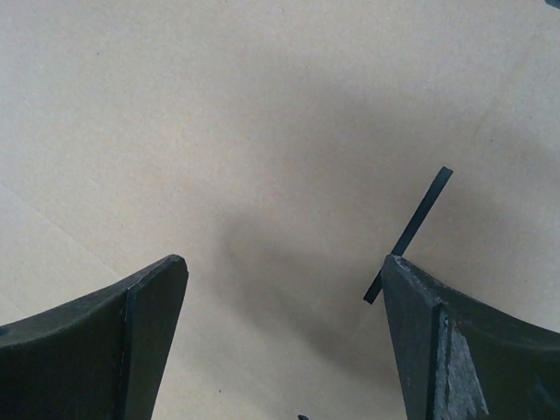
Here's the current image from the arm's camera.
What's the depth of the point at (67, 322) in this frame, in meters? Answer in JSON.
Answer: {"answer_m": 0.084}
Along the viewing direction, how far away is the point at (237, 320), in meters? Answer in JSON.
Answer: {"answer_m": 0.179}
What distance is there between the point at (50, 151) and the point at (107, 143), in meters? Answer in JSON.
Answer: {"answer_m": 0.039}
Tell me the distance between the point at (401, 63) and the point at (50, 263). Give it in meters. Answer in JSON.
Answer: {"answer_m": 0.203}
